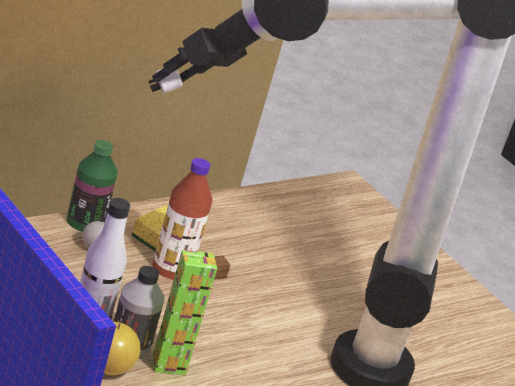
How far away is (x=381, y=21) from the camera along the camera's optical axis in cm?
546.0

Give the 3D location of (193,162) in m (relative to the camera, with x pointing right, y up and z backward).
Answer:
(-0.102, 0.049, -2.506)

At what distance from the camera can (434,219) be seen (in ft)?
7.614

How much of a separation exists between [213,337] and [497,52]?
2.132 feet

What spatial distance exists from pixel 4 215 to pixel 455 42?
0.805 meters

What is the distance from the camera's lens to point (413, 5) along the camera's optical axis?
2150 mm

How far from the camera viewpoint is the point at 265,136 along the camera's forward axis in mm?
4526

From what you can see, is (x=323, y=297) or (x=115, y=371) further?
(x=323, y=297)

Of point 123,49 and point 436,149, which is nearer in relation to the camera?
point 436,149

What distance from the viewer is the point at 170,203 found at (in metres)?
2.533

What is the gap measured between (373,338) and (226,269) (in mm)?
308

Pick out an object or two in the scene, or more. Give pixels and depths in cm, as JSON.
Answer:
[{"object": "bottle", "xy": [92, 187], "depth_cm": 259.1}]

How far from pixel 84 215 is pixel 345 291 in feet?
1.517

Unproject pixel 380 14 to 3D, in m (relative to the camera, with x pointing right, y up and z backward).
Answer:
(0.168, 0.246, -2.162)

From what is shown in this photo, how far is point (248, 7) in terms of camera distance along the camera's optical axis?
7.196ft

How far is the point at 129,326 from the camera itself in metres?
2.349

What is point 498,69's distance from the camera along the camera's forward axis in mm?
2215

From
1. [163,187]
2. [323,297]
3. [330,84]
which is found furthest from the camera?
[330,84]
